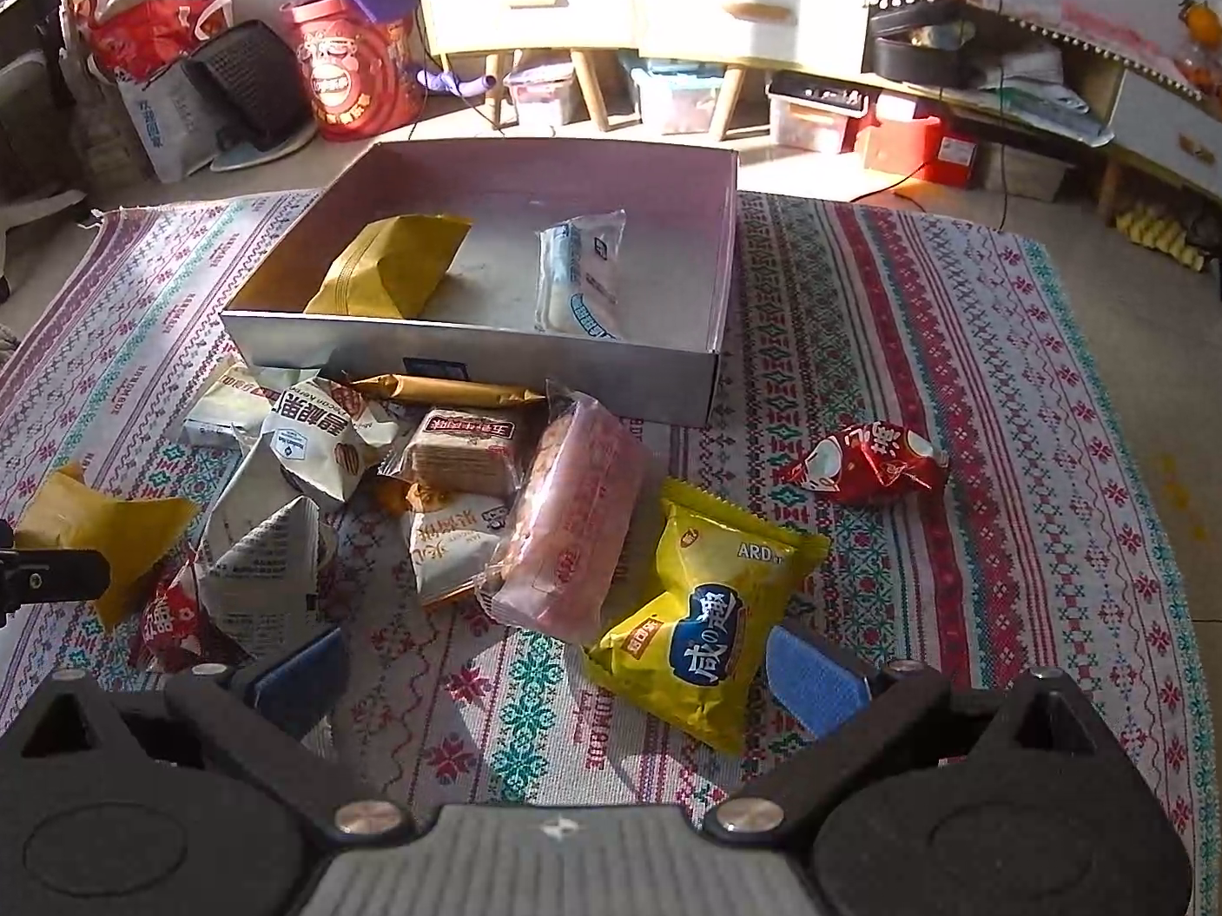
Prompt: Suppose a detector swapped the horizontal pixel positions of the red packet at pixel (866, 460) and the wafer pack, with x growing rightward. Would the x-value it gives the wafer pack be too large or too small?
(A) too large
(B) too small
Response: A

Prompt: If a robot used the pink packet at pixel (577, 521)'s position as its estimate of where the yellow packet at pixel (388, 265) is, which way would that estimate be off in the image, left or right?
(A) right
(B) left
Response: A

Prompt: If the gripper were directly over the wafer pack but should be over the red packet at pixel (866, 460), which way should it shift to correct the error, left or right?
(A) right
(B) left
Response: A

